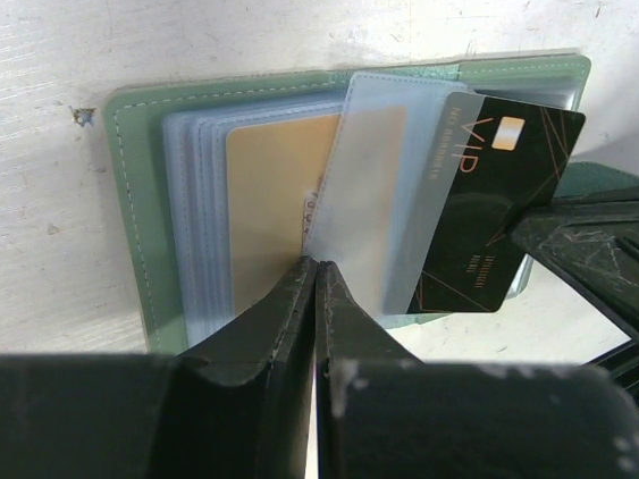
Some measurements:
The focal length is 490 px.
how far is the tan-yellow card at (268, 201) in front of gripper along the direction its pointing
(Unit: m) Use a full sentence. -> The forward offset of the tan-yellow card at (268, 201) from the gripper's fingertips along the gripper's pointing direction is 0.011m.
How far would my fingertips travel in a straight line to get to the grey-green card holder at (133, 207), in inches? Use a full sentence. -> From the fingertips, the distance to the grey-green card holder at (133, 207) comes to 2.2in.
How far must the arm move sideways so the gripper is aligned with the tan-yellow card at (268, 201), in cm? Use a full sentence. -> The left/right displacement of the tan-yellow card at (268, 201) relative to the tool tip is 1.4cm left.
